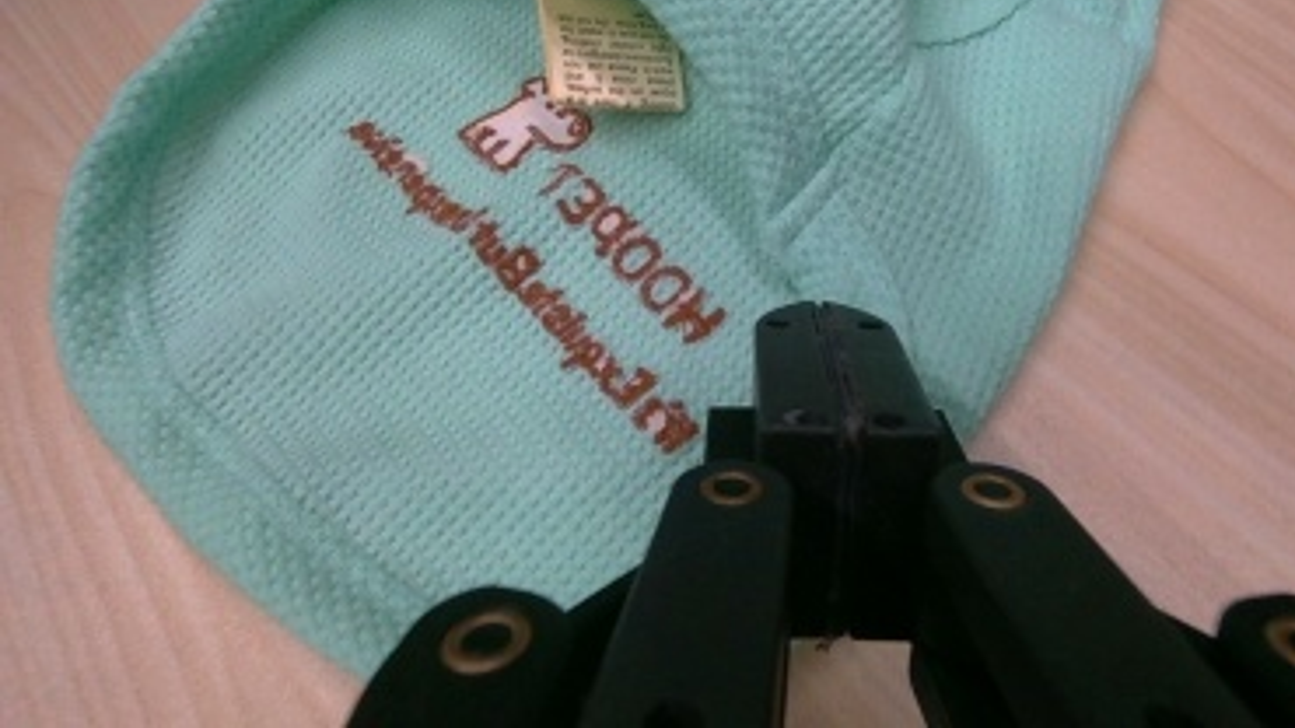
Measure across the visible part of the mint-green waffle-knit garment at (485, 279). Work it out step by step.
Physical span ≈ 16.2 cm
Edge pixels: (57, 288), (1061, 269)
Apparent span = √((1061 − 57)² + (288 − 269)²) = 1004 px
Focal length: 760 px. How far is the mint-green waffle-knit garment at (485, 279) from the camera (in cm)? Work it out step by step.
Depth = focal length × physical span / apparent span = 760 × 16.2 / 1004 = 12.3 cm
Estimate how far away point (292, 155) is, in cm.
13.7
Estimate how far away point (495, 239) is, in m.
0.123
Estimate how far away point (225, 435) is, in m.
0.107
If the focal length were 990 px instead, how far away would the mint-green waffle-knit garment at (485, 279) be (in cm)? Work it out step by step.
Depth = focal length × physical span / apparent span = 990 × 16.2 / 1004 = 16.0 cm
